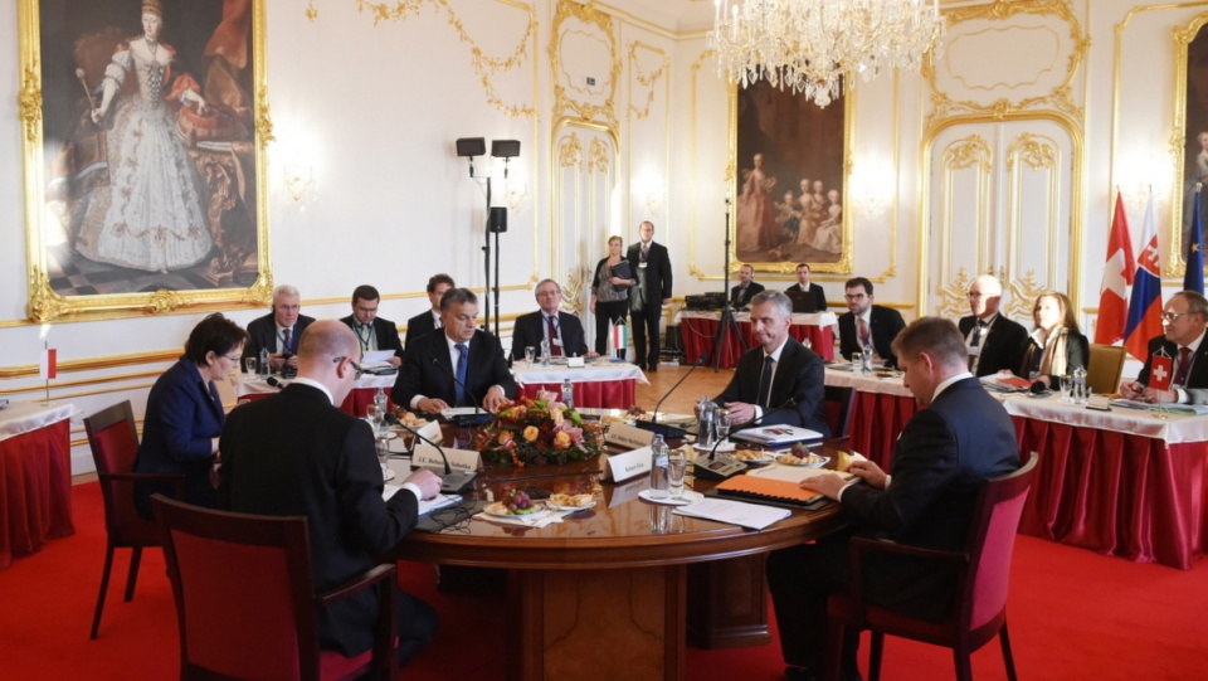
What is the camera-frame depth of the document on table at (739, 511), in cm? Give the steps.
Edge pixels: (680, 505), (781, 520)
Actual span across the line of sight ≈ 30.4 cm
Apparent span = sqrt((781 - 680)^2 + (520 - 505)^2) = 102 px
Focal length ≈ 1010 px
Distance from the camera = focal length * actual span / apparent span = 1010 * 30.4 / 102 = 301.0 cm
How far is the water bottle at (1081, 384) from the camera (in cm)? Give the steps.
Edge pixels: (1080, 368), (1080, 404)
Actual span across the line of sight ≈ 19.0 cm
Apparent span = 404 - 368 = 36 px
Distance from the camera = focal length * actual span / apparent span = 1010 * 19.0 / 36 = 533.1 cm
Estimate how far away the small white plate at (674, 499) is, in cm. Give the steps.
Edge pixels: (638, 494), (703, 497)
Actual span across the line of sight ≈ 20.3 cm
Apparent span = sqrt((703 - 638)^2 + (497 - 494)^2) = 65 px
Distance from the camera = focal length * actual span / apparent span = 1010 * 20.3 / 65 = 315.4 cm
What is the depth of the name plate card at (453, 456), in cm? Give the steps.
Edge pixels: (412, 454), (481, 463)
Actual span across the line of sight ≈ 24.3 cm
Apparent span = sqrt((481 - 412)^2 + (463 - 454)^2) = 70 px
Distance from the camera = focal length * actual span / apparent span = 1010 * 24.3 / 70 = 350.6 cm
